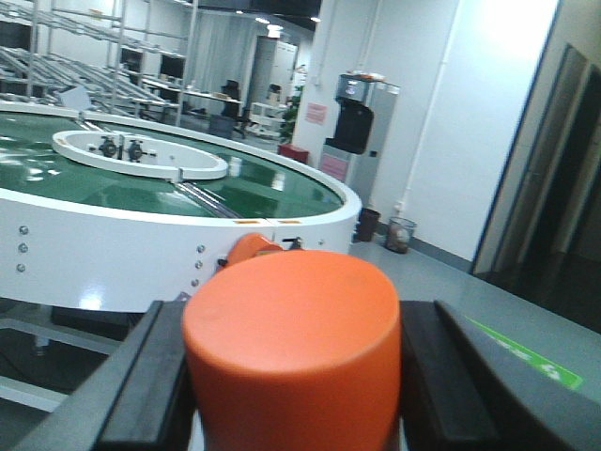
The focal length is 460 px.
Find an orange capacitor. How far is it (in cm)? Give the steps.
Location: (293, 333)
Opposite edges: (187, 350), (399, 350)
Size in pixels = 399 − 187 = 212 px
Actual size ≈ 3.8 cm
Depth = focal length × actual size / size in pixels = 460 × 3.8 / 212 = 8.2 cm
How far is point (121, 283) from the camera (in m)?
1.07
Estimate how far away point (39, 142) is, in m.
1.68
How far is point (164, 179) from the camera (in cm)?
158.6
